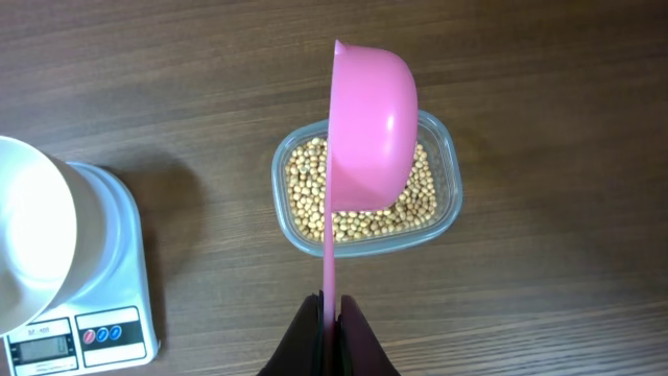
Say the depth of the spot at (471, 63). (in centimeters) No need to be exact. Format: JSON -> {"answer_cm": 37}
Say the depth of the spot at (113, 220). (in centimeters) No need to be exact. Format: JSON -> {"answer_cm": 33}
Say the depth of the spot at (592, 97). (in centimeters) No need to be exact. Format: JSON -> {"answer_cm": 36}
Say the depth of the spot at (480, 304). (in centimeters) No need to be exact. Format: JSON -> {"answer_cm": 34}
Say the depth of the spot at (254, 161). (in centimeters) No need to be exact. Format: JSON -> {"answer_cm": 37}
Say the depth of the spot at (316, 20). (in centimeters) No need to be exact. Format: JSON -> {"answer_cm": 39}
